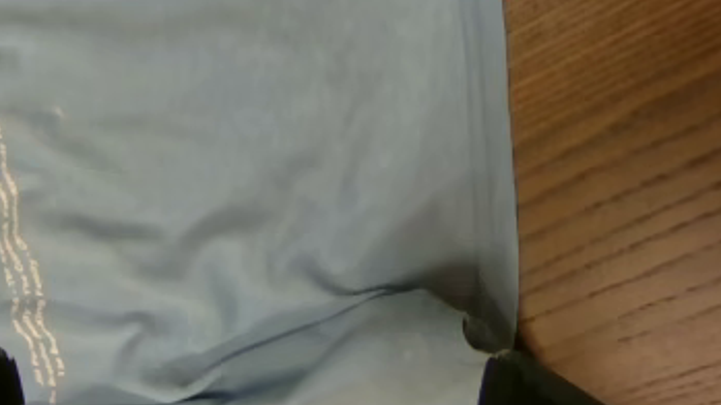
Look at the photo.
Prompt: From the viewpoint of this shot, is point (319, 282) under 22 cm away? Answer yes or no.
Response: No

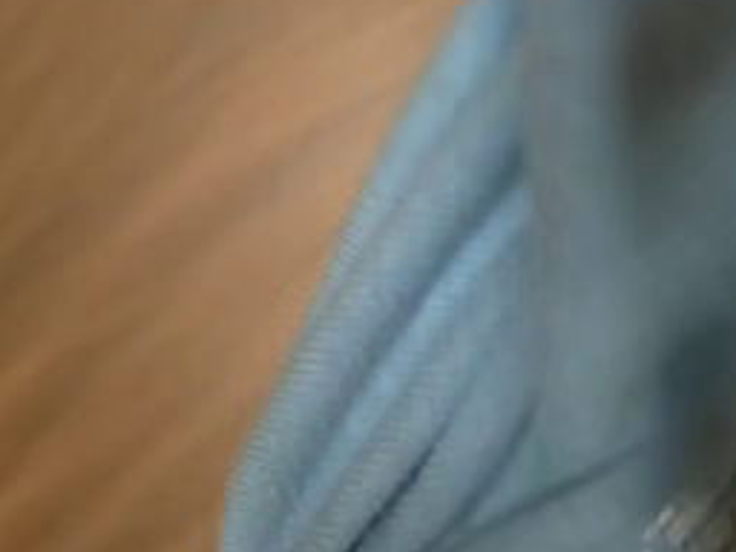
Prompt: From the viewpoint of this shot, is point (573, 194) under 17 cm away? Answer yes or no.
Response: Yes

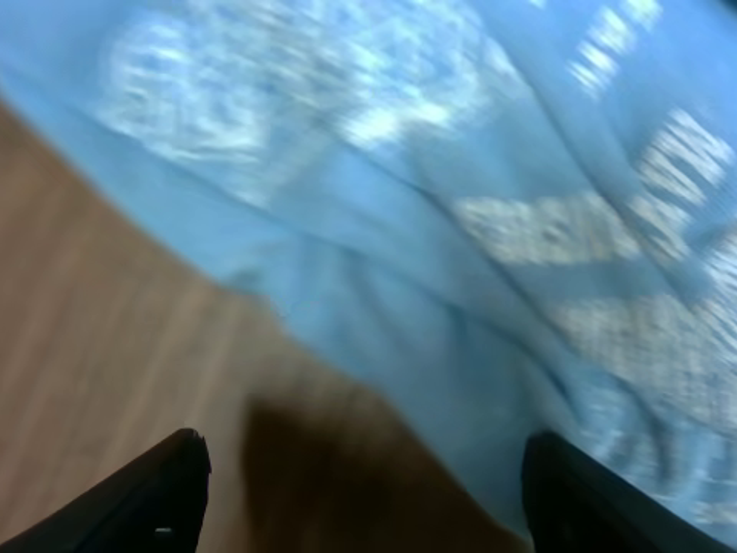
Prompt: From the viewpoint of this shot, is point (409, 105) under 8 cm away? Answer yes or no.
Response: No

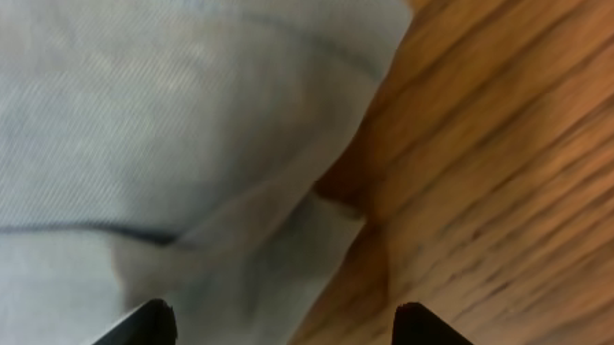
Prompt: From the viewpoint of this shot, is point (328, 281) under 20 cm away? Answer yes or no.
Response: Yes

